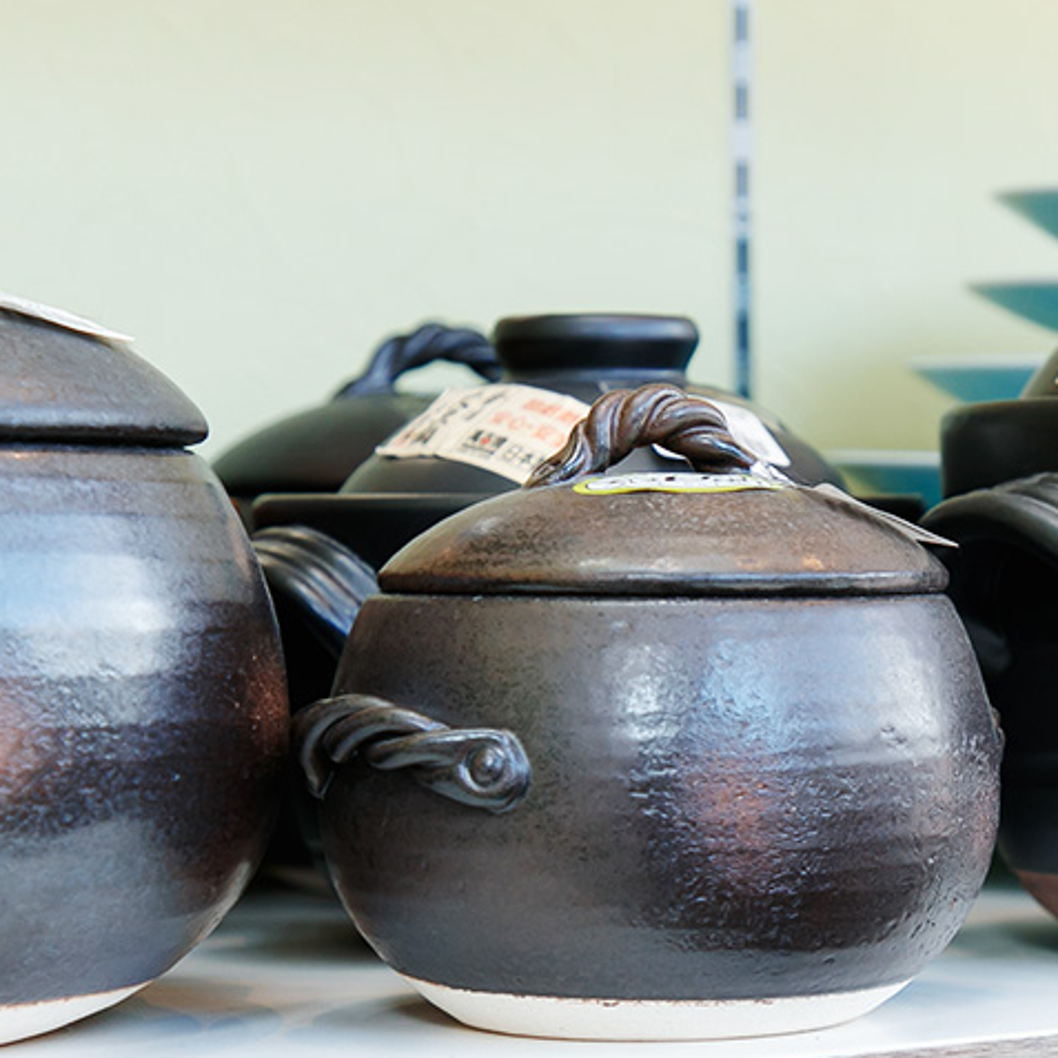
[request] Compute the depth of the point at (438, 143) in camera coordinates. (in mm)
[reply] 1513 mm
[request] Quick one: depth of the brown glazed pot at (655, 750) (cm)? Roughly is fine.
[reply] 95 cm
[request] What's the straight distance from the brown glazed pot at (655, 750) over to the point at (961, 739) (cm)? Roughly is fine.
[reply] 9 cm
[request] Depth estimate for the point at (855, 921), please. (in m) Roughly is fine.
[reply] 0.97 m
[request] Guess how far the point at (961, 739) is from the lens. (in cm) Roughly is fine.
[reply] 100 cm
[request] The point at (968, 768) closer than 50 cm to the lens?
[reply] no
